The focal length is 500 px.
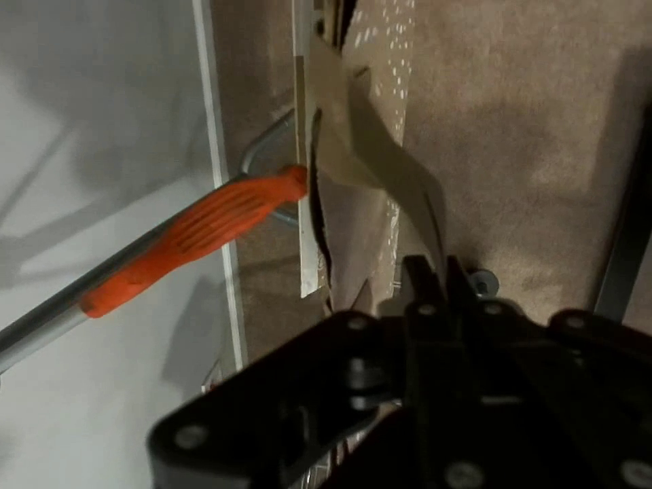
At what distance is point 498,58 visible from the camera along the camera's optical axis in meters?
1.20

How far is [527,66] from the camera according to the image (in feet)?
3.92

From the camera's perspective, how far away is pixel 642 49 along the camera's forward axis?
1151 mm

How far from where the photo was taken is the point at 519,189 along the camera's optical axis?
4.243ft

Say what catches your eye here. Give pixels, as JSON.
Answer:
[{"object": "brown handle", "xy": [407, 180]}, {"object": "orange-tipped hook", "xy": [192, 235]}]

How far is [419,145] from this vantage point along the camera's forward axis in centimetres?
128.9

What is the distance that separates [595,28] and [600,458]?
1347 mm

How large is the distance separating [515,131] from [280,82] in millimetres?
612

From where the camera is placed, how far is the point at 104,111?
818 millimetres

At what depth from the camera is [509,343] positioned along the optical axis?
4.29 inches

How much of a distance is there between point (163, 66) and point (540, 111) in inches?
34.93

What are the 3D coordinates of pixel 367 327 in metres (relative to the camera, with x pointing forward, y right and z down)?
(0.122, 0.010, 0.020)

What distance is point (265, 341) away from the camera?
1527mm

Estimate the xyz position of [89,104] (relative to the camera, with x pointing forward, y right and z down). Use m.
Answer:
(0.781, -0.361, -0.216)

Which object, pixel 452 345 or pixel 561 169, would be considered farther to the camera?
pixel 561 169

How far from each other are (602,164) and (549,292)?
0.37 m

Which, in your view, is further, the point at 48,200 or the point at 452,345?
the point at 48,200

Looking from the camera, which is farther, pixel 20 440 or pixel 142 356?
pixel 142 356
